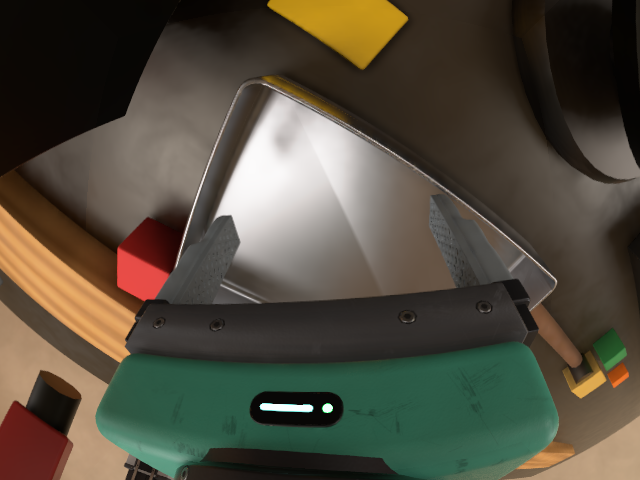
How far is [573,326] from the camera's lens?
28.9cm

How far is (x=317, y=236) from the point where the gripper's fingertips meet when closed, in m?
0.069

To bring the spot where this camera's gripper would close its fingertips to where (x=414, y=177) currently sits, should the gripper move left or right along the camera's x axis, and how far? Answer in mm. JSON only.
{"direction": "right", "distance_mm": 61}

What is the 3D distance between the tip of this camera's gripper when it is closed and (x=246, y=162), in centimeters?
8.1

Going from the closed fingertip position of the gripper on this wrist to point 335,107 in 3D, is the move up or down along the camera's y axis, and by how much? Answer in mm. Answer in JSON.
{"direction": "up", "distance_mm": 64}

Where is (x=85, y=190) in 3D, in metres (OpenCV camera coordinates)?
(-0.228, -0.048, 0.224)

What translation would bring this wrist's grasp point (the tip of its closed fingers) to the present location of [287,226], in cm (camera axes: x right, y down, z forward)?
(-3.1, 0.1, 6.4)

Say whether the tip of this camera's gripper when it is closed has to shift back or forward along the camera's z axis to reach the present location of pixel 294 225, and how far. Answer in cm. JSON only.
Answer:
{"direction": "forward", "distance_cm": 6.3}

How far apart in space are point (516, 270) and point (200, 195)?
0.262m

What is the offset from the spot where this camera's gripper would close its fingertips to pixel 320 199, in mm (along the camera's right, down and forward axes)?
(-5, -18, 50)

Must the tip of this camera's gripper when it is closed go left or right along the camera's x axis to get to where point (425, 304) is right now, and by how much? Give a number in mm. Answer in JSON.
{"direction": "right", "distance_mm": 21}

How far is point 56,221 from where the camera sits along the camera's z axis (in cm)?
22.8

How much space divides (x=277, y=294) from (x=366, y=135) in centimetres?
17.7

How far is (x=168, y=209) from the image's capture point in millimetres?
231

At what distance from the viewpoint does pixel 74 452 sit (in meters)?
1.562

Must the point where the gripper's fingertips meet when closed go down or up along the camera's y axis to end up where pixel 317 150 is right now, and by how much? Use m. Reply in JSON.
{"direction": "up", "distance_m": 0.049}

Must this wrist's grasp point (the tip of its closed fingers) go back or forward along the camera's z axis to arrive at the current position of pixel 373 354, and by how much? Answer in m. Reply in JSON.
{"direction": "back", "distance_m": 0.102}

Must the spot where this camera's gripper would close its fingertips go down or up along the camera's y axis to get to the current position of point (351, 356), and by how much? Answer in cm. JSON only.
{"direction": "down", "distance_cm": 3.7}

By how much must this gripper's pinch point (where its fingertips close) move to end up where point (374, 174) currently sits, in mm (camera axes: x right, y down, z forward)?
(32, -34, 37)

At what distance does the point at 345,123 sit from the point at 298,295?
0.569 feet
